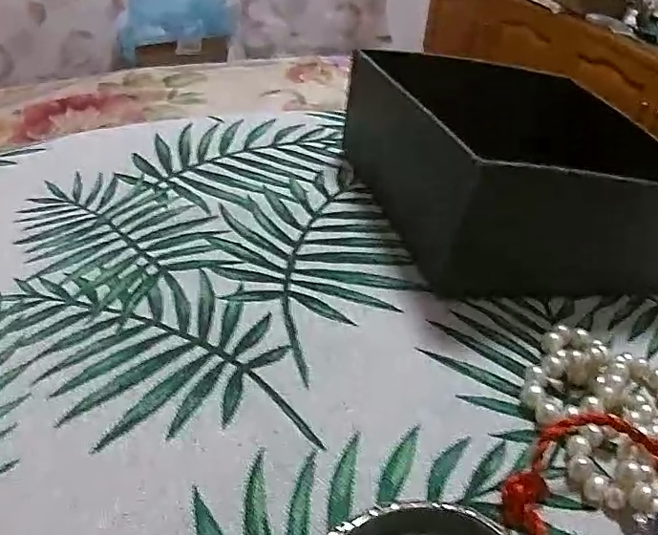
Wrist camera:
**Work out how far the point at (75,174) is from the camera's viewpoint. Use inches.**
Maybe 10.3 inches.

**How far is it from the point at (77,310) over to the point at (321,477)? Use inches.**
~4.0 inches

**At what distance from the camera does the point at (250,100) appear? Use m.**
Roughly 1.170 meters from the viewpoint.

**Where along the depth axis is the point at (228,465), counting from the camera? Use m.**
0.143 meters, roughly.

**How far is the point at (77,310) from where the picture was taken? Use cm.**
I'd say 18.5 centimeters.

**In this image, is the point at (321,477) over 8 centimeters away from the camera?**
yes

